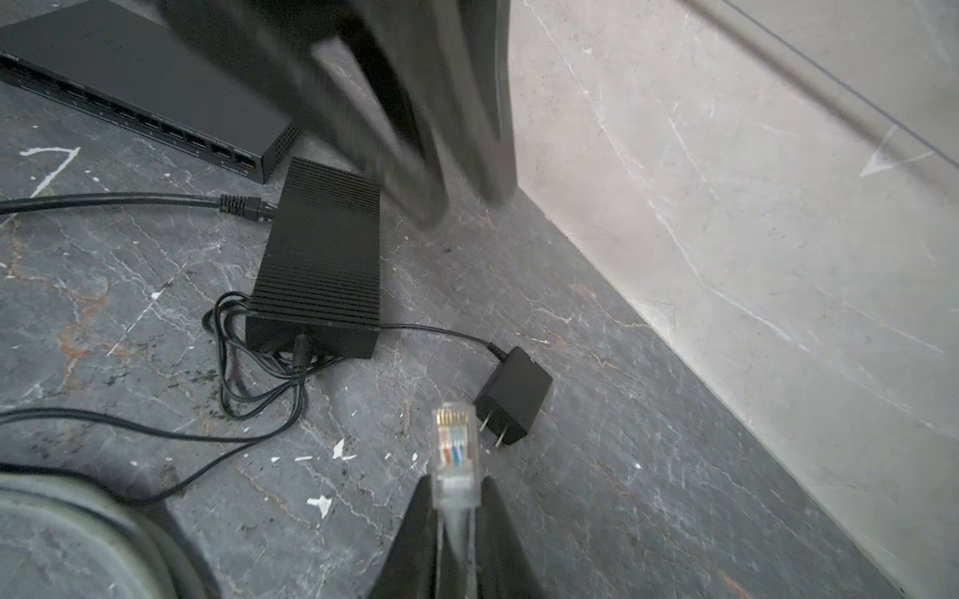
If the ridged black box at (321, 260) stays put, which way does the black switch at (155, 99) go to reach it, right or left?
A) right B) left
A
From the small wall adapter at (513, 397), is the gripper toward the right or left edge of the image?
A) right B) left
B
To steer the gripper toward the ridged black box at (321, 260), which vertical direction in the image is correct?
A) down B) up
B
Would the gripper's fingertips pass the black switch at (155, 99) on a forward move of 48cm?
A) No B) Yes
B
